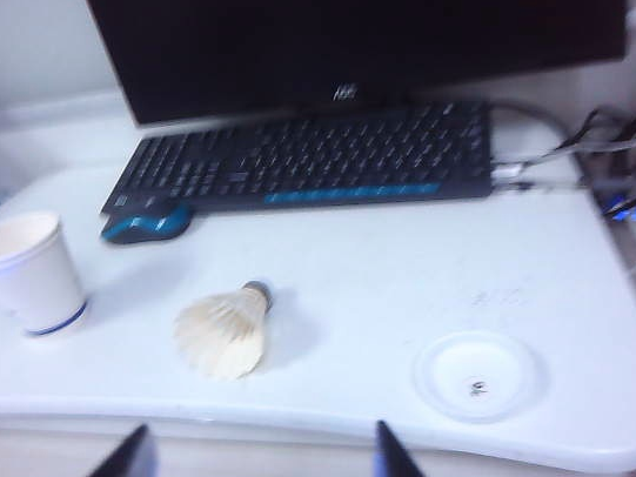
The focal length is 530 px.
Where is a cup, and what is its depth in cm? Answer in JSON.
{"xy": [20, 257], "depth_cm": 39.7}
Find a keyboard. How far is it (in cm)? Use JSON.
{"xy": [420, 152], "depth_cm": 54.8}
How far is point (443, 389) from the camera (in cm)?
32.2
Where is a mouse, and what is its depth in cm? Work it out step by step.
Location: (161, 217)
Opposite edges: (106, 225), (191, 215)
Apparent size = √((191 - 106)² + (225 - 215)²) = 86 px
True size ≈ 8.7 cm
Depth = focal length · true size / apparent size = 530 · 8.7 / 86 = 53.6 cm
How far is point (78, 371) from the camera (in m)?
0.411
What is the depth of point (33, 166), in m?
0.848
